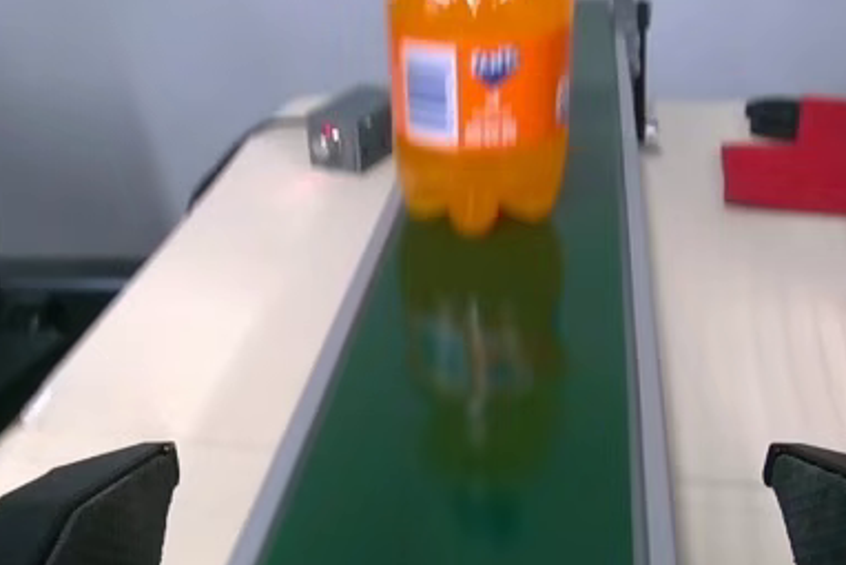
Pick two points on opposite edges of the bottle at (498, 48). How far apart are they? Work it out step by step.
Real size: about 6.1 cm
Opposite edges: (391, 50), (570, 47)
Size in the image = sqrt((570 - 391)^2 + (50 - 47)^2) = 179 px
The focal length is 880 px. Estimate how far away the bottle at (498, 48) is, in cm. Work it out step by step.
Distance = focal length * real size / size in the image = 880 * 6.1 / 179 = 30.0 cm
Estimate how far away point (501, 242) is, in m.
0.310
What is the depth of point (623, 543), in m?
0.184
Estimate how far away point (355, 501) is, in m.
0.206
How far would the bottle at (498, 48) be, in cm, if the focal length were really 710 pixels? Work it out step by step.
Distance = focal length * real size / size in the image = 710 * 6.1 / 179 = 24.2 cm
